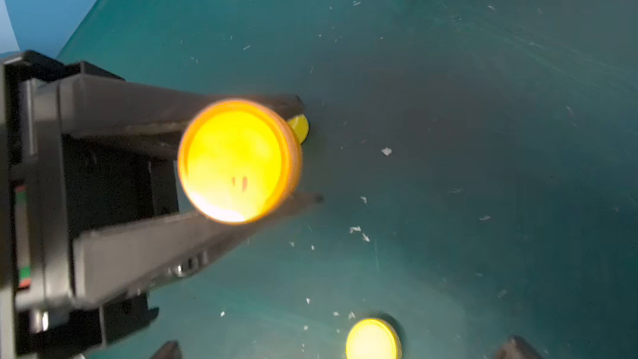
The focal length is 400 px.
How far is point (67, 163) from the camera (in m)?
0.134
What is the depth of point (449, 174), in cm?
28.9
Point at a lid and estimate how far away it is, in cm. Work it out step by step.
Position in the image: (238, 155)
Edge pixels: (192, 202), (282, 118)
Size in the image = sqrt((282 - 192)**2 + (202 - 118)**2) = 123 px
Real size ~ 3.4 cm
Distance = focal length * real size / size in the image = 400 * 3.4 / 123 = 11.1 cm
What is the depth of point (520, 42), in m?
0.310
